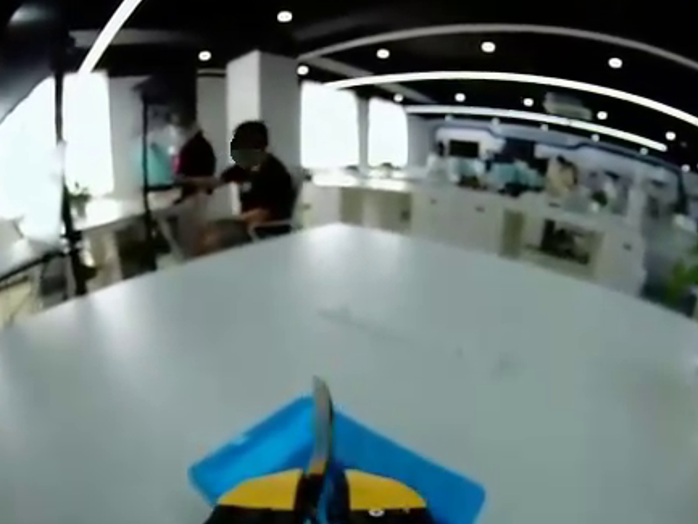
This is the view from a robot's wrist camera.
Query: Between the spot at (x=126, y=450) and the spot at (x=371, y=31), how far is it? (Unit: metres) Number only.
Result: 3.948
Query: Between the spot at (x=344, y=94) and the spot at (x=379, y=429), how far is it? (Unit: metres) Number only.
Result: 5.620
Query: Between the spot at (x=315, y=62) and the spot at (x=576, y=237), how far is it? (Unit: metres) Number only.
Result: 3.970
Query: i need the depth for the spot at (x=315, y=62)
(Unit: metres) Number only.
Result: 3.908
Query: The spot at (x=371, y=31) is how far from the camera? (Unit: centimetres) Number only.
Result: 309.0
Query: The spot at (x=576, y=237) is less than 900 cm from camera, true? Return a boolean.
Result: True
